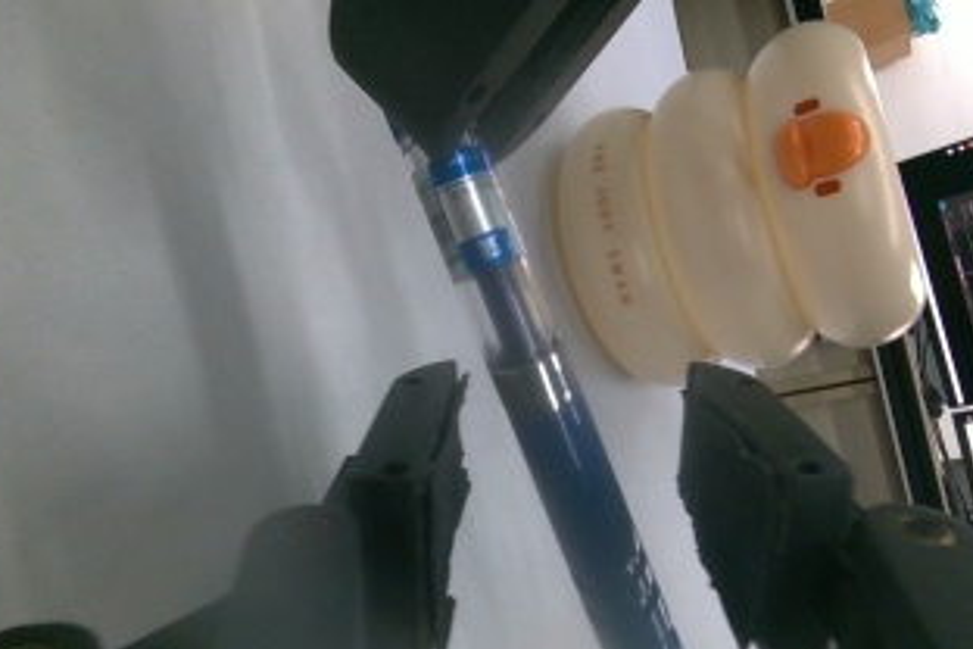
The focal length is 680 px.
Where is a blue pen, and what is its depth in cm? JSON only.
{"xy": [456, 185], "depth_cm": 9.0}
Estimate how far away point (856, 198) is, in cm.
17.5
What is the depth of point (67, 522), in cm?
8.5
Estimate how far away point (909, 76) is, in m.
2.660
